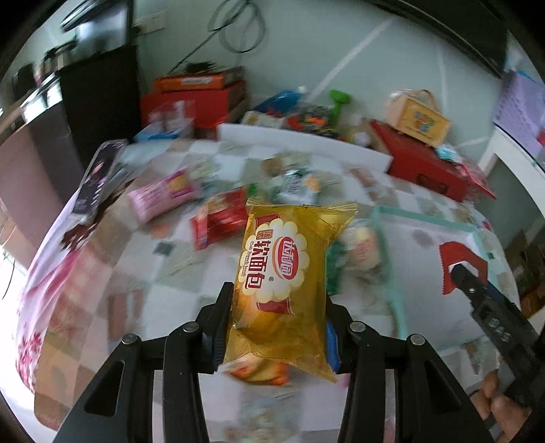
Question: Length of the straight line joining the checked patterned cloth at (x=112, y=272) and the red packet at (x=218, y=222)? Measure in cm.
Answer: 15.4

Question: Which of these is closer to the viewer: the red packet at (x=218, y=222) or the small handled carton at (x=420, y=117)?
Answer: red packet

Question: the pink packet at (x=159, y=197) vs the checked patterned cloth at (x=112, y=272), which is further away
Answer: pink packet

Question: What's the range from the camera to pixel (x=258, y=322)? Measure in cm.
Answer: 8.5

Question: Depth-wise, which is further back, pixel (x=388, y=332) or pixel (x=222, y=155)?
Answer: pixel (x=222, y=155)

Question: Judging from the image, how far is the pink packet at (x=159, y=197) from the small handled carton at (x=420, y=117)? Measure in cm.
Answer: 74.2

